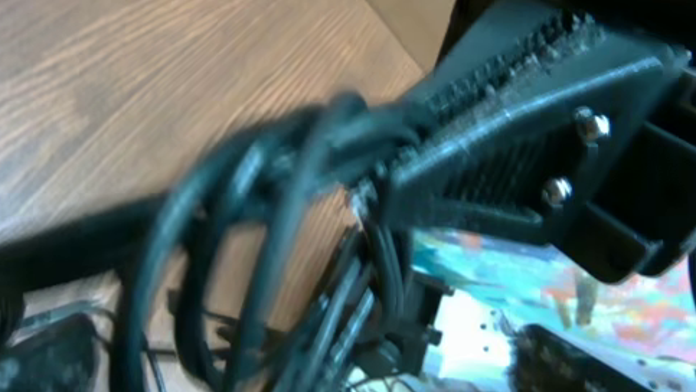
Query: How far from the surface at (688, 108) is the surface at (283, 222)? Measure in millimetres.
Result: 123 mm
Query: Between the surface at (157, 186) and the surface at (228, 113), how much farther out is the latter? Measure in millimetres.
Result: 85 mm
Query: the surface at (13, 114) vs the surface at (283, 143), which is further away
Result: the surface at (13, 114)
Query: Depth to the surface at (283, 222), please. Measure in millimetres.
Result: 69 mm
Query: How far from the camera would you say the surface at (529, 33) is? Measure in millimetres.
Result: 132 mm
